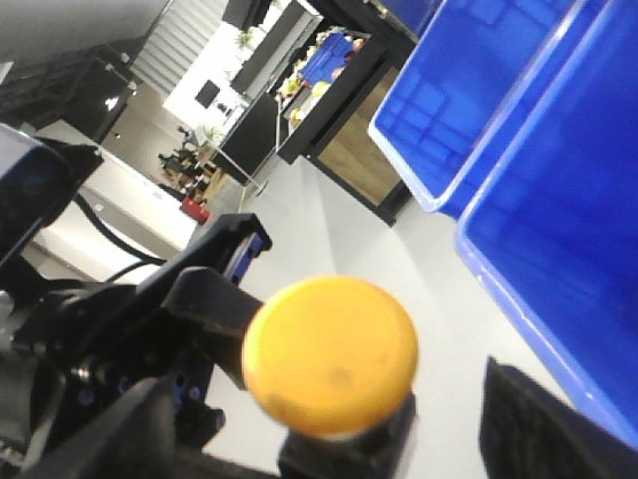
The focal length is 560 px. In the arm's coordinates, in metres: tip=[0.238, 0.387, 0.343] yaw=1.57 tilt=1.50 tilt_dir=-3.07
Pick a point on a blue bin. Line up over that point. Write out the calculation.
Blue bin: pixel (573, 230)
Where the gripper would land: (330, 413)
Error right in the picture ≈ 0.059 m
Error up in the picture ≈ 0.324 m
Picture right, in the arm's axes = (cos(yaw), sin(yaw)) = (cos(1.57), sin(1.57)) = (0.001, 1.000)
Picture up, in the arm's axes = (-sin(yaw), cos(yaw)) = (-1.000, 0.001)
Move = error right × picture right + error up × picture up = 0.059 × (0.001, 1.000) + 0.324 × (-1.000, 0.001) = (-0.324, 0.059) m
New position = tip + move = (0.238, 0.387) + (-0.324, 0.059) = (-0.086, 0.446) m
Distance to move = √((-0.324)² + 0.059²) = 0.329 m
Already lined up (within 0.02 m)? 0.329 ≥ 0.02, so no
